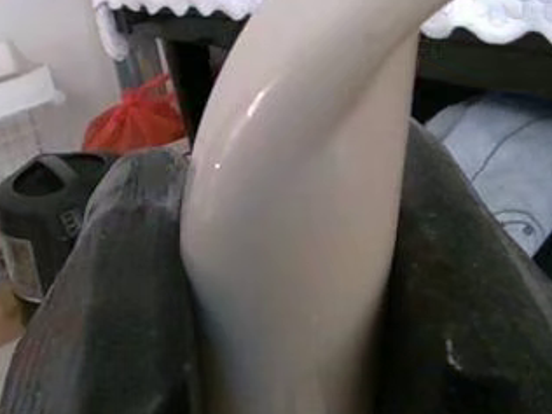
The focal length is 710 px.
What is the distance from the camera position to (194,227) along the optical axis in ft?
0.205

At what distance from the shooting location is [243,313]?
0.210ft

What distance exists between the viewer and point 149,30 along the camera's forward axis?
1.056m

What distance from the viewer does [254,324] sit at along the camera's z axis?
0.064 m

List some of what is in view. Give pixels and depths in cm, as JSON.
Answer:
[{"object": "dustpan handle", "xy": [332, 131], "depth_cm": 5.7}]

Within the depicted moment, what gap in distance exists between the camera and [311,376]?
2.68 inches

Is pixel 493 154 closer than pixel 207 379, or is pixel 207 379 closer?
pixel 207 379

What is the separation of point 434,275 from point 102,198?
0.035m

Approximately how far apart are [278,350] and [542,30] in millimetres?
624

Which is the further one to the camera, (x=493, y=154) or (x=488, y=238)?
(x=493, y=154)

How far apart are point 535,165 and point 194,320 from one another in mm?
677

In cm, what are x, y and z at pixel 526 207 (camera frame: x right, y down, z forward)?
(22.3, -0.1, 66.7)

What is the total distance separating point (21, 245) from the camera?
41.78 inches

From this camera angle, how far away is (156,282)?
63mm

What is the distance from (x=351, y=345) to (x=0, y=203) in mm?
1101

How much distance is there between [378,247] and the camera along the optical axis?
0.064 m

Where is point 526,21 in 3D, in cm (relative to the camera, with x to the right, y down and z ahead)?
(21.3, -16.0, 63.1)
